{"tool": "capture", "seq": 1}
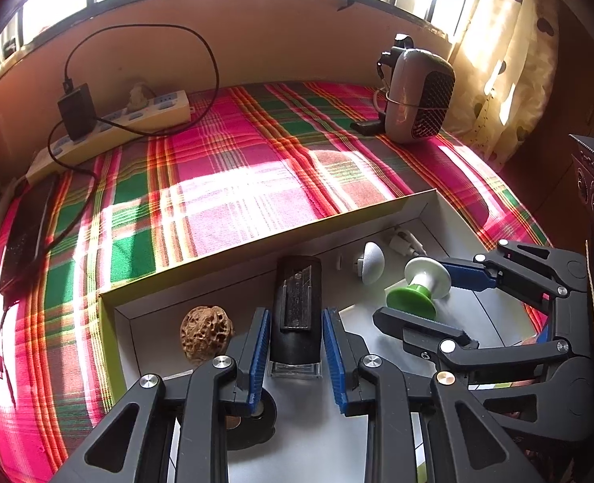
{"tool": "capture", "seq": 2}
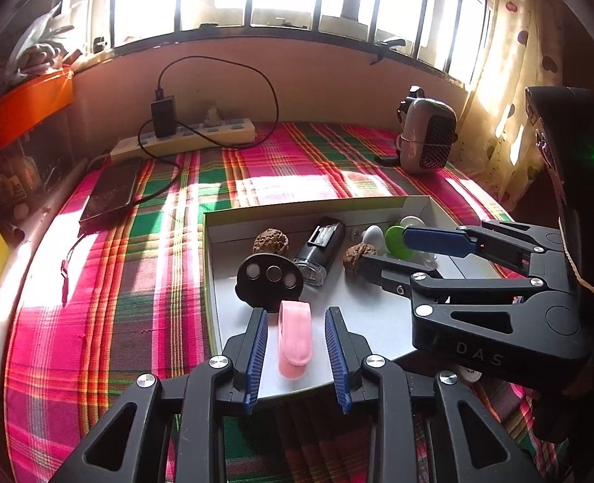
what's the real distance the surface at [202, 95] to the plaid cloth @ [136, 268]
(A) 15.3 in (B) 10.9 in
A
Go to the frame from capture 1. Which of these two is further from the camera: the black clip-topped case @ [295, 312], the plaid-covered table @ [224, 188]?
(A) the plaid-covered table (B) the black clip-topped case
A
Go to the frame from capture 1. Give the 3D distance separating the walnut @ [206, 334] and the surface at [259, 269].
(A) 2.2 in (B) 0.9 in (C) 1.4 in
A
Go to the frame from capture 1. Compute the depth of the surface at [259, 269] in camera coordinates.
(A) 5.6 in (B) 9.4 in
A
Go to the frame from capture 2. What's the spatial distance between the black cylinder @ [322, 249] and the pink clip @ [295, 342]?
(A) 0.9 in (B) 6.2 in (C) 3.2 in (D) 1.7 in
C
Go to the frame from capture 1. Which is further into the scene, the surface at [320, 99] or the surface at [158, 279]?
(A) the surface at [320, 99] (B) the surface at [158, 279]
A
